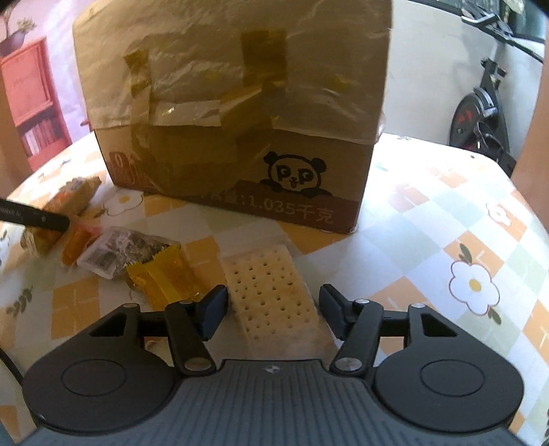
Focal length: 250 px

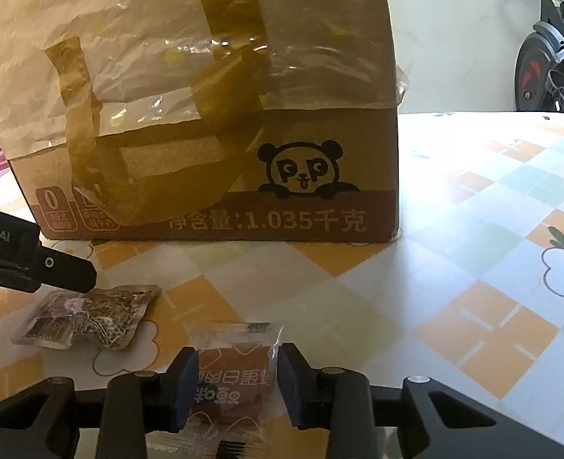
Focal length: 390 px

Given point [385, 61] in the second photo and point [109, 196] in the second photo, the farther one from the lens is point [109, 196] in the second photo.
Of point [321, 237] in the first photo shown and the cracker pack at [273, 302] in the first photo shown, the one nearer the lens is the cracker pack at [273, 302] in the first photo shown.
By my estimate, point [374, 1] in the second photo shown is 16 cm from the camera.
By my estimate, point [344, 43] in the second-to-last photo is 11 cm from the camera.
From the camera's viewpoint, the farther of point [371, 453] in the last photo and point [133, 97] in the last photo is point [133, 97] in the last photo.
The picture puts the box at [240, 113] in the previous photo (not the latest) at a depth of 14 cm.
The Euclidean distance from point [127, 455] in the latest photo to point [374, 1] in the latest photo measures 19 cm.
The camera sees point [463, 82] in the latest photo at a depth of 143 cm.
